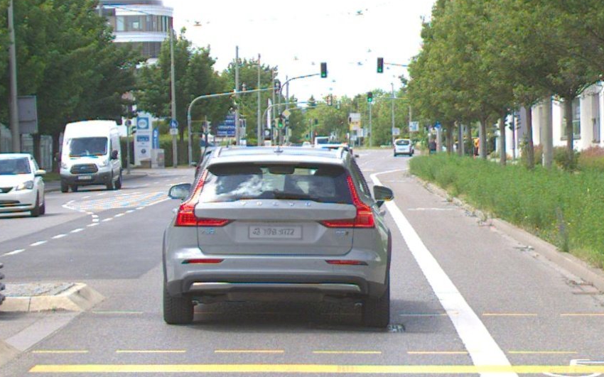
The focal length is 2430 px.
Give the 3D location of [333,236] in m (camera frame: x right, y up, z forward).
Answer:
(0.24, -0.37, 18.67)

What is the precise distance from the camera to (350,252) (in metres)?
18.7

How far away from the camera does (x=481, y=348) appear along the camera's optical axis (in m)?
18.0

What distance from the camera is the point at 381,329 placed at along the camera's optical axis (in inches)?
786

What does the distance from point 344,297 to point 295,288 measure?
389mm

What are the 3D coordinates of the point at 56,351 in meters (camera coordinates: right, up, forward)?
(-1.79, -1.17, 17.78)

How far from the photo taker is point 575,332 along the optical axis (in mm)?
19660

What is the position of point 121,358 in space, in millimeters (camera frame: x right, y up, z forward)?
(-1269, -1193, 17192)

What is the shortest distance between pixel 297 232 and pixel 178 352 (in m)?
1.46

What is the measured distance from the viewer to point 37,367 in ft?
54.3

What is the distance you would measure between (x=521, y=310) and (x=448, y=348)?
4.29 meters

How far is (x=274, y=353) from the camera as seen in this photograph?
1771cm

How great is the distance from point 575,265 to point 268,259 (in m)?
12.0

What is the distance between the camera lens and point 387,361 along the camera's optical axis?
17.2 metres

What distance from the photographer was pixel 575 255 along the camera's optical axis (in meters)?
30.7

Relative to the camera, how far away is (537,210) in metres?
39.5

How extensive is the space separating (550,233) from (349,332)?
60.2 ft
